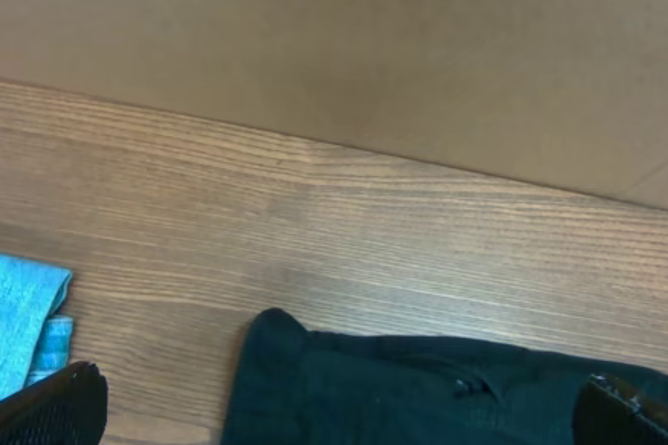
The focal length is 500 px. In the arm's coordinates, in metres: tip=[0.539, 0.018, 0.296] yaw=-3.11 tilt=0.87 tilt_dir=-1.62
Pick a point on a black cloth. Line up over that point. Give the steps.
Black cloth: pixel (364, 412)
Going straight down, the gripper lands at: (303, 417)
Error right in the picture: about 0.044 m
Error up in the picture: about 0.005 m
Picture right, in the arm's axes = (cos(yaw), sin(yaw)) = (cos(-3.11), sin(-3.11)) = (-1.000, -0.032)
Picture up, in the arm's axes = (-sin(yaw), cos(yaw)) = (0.032, -1.000)
Move = error right * picture right + error up * picture up = 0.044 * (-1.000, -0.032) + 0.005 * (0.032, -1.000) = (-0.044, -0.006) m
Target = tip + move = (0.539, 0.018) + (-0.044, -0.006) = (0.495, 0.012) m
Distance to move = sqrt((-0.044)^2 + (-0.006)^2) = 0.044 m
Lined up already (within 0.02 m)? 0.044 >= 0.02, so no
